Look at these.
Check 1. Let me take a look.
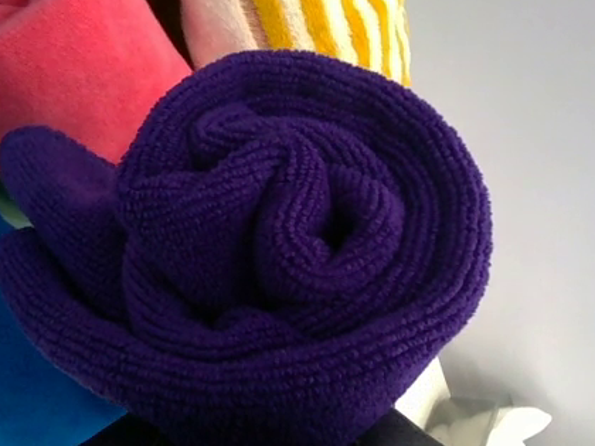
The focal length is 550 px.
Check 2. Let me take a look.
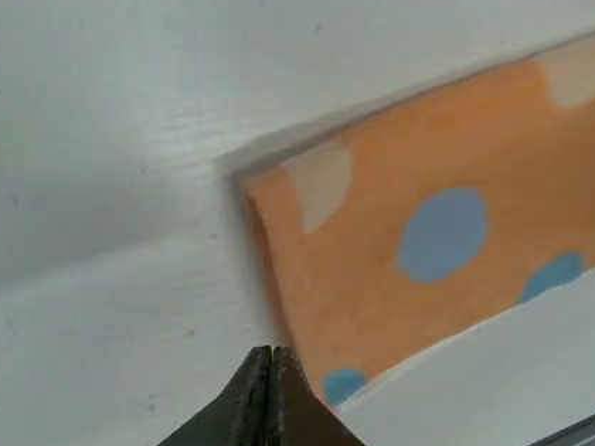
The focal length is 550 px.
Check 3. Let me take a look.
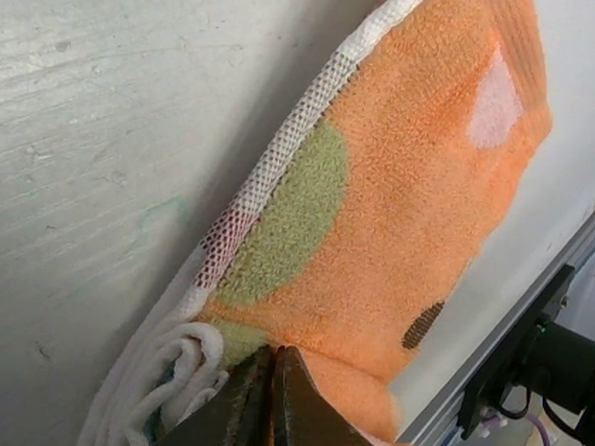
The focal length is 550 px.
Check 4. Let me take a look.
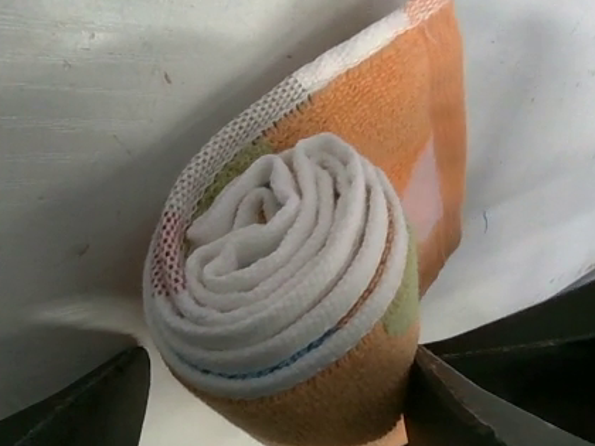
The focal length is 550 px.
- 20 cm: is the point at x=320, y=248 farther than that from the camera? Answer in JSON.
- {"estimate": false}
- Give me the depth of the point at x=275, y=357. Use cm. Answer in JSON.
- {"estimate_cm": 10.2}
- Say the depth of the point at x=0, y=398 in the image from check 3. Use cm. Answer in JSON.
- {"estimate_cm": 10.2}
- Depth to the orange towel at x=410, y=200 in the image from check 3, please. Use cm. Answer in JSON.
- {"estimate_cm": 15.7}
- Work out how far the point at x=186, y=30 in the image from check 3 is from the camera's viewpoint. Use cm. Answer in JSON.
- {"estimate_cm": 10.4}
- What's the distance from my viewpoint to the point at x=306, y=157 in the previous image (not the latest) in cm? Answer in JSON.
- {"estimate_cm": 12.3}
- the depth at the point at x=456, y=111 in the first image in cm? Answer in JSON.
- {"estimate_cm": 44.3}
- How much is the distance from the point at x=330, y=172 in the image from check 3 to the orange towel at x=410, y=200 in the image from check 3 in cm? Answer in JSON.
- {"estimate_cm": 3.7}
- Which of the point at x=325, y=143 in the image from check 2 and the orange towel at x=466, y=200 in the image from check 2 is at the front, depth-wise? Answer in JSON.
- {"estimate": "point at x=325, y=143 in the image from check 2"}
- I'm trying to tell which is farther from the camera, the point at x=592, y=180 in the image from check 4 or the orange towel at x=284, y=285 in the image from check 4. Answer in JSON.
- {"estimate": "point at x=592, y=180 in the image from check 4"}
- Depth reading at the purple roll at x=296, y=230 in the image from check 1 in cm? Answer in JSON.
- {"estimate_cm": 8.1}
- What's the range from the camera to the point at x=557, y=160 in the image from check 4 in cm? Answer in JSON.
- {"estimate_cm": 31.0}
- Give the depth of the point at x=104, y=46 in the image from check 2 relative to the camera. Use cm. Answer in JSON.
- {"estimate_cm": 16.2}
